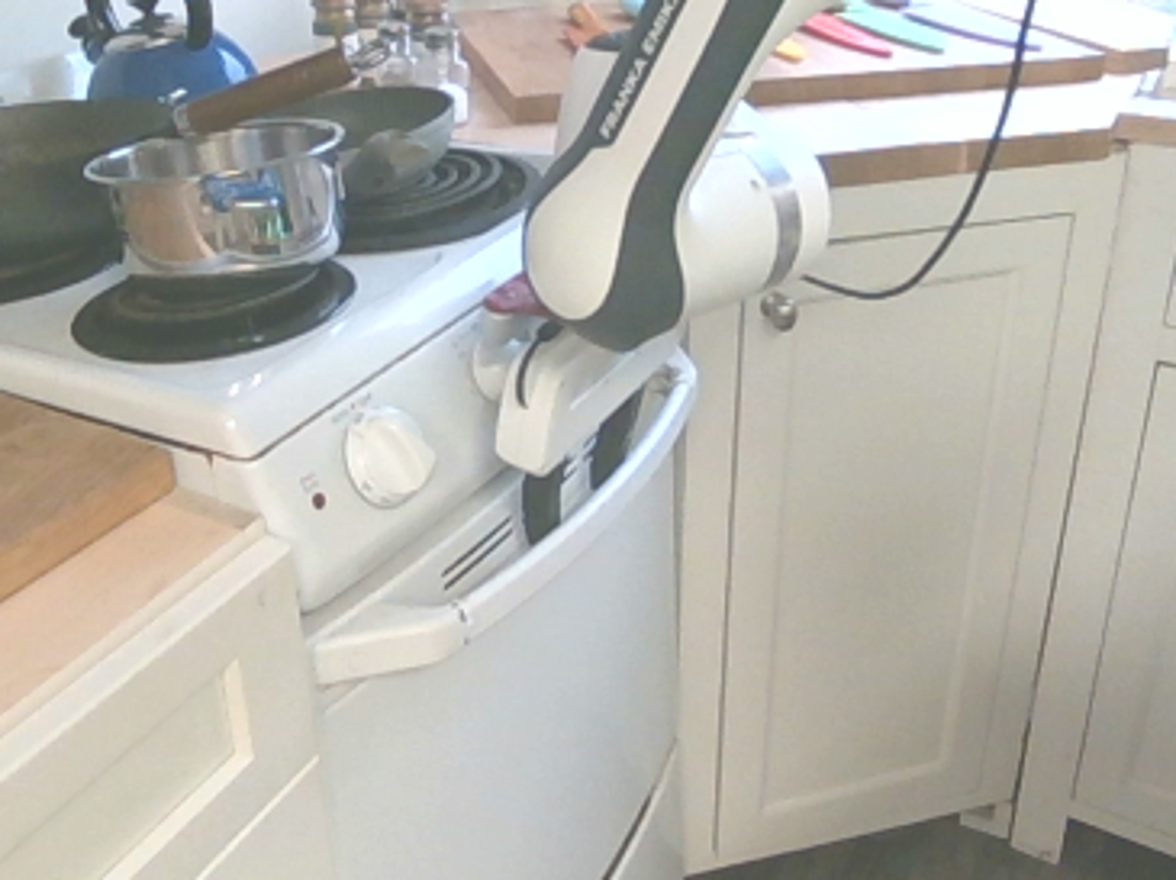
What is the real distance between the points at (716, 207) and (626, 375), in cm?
23.0
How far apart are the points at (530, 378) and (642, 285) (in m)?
0.15
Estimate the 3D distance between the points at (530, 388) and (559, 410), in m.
0.03
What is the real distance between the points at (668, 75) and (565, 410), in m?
0.25
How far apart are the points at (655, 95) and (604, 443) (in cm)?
37.1
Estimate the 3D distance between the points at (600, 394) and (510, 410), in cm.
8.0
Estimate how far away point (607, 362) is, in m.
0.81
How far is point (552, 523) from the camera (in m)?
0.83
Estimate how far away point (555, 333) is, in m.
0.75
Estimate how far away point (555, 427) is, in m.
0.76
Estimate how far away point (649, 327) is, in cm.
62.3
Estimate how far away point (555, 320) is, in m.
0.75
